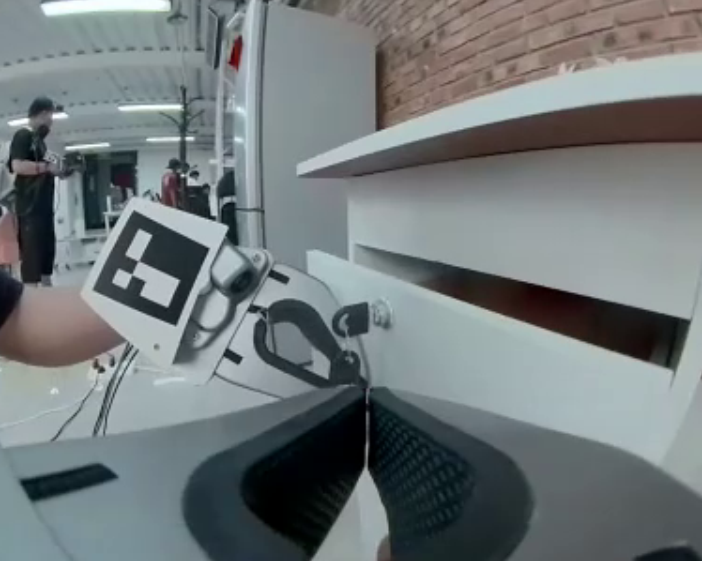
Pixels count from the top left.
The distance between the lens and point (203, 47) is 120 inches.
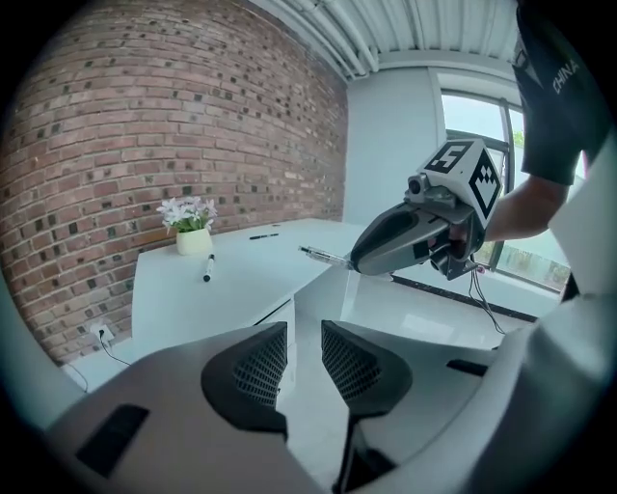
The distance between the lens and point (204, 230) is 19 inches.
